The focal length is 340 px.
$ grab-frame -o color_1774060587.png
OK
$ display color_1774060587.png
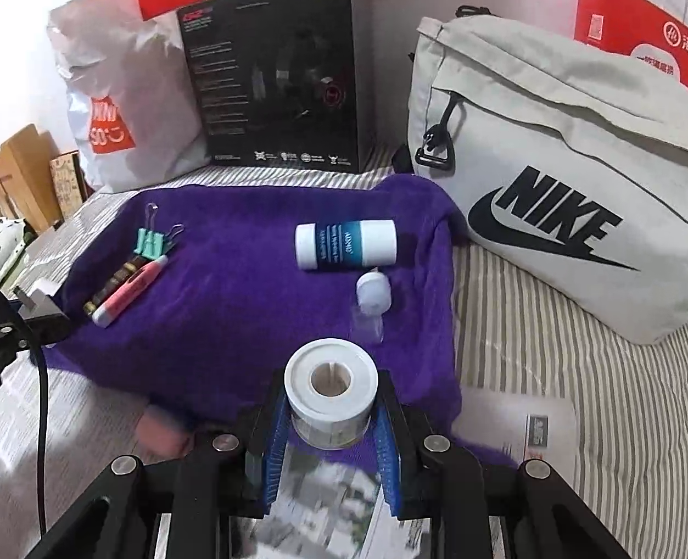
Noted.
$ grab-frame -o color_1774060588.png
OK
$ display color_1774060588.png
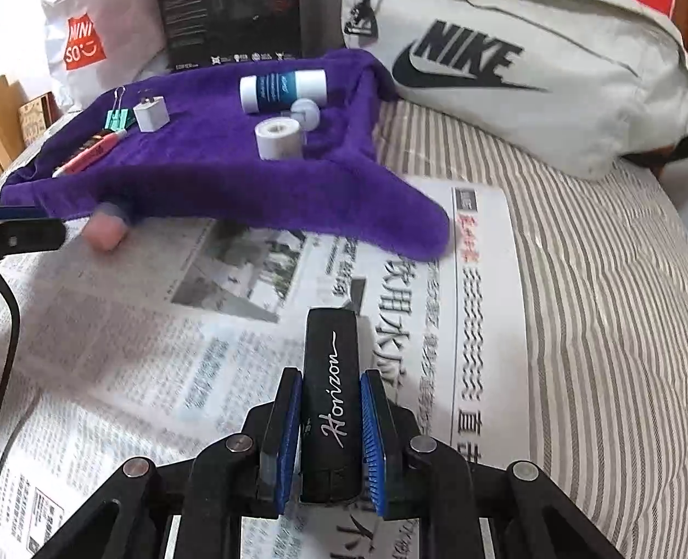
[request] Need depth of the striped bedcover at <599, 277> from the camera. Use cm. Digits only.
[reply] 17.3
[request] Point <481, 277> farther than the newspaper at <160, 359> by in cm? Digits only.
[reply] 2.5
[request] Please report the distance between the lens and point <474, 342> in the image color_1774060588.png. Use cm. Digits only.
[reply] 14.2
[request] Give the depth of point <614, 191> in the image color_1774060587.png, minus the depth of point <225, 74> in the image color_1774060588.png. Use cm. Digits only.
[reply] -12.6
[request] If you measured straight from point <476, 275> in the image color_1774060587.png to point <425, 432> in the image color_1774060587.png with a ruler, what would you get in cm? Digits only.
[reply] 20.8
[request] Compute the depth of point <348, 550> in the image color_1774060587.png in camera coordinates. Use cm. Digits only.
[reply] 13.5
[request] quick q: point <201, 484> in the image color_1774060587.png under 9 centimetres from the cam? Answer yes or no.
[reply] yes
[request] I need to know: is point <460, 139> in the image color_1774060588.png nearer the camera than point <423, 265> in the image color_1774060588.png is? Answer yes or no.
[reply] no
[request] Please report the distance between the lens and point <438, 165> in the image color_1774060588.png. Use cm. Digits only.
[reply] 23.4
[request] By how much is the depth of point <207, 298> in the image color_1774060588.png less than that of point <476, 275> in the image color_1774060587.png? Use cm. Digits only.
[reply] 10.7
